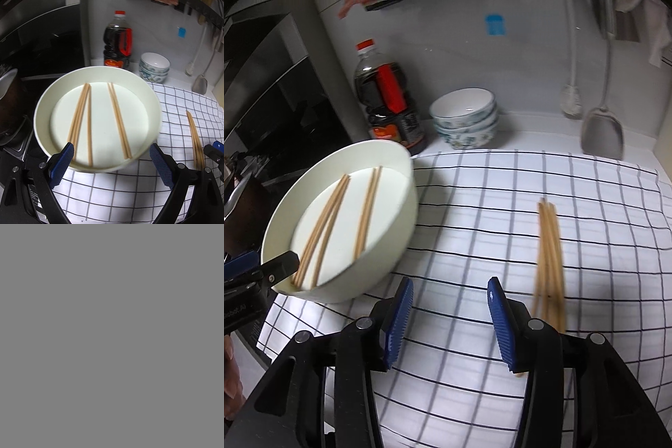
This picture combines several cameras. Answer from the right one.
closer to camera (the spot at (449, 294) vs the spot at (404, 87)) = spot at (449, 294)
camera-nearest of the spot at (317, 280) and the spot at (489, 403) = spot at (489, 403)
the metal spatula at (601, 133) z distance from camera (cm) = 27.5
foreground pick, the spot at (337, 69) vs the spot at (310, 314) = spot at (310, 314)
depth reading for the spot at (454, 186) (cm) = 34.3
